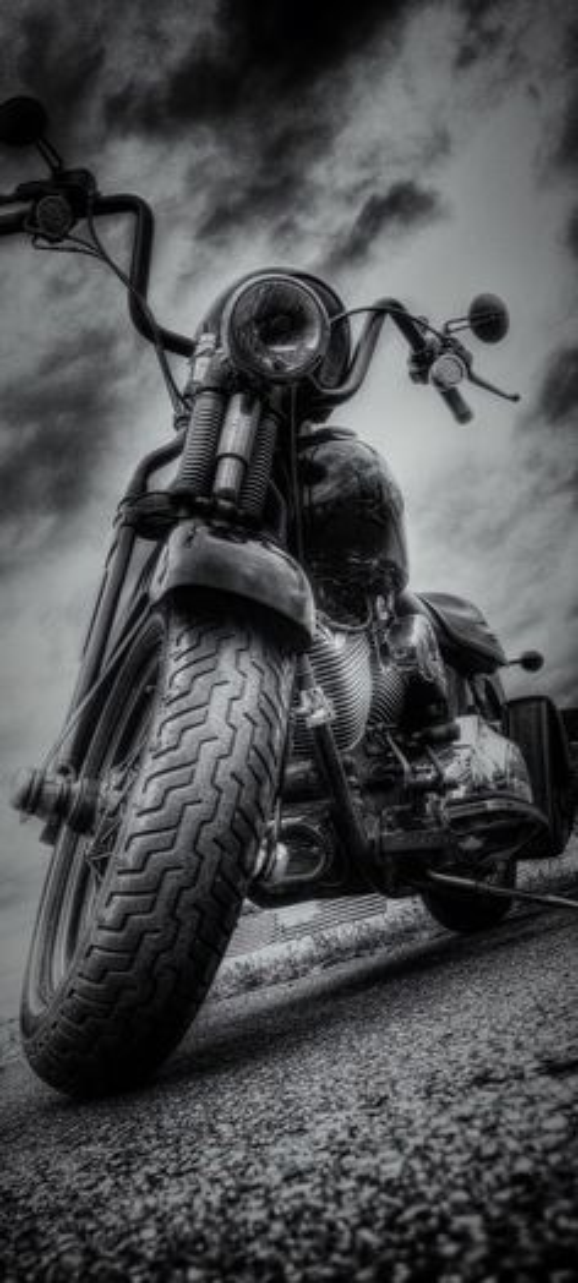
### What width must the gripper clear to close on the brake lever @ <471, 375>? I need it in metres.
0.02 m

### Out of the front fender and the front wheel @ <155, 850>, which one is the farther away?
the front fender

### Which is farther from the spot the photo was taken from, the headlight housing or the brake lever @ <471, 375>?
the brake lever

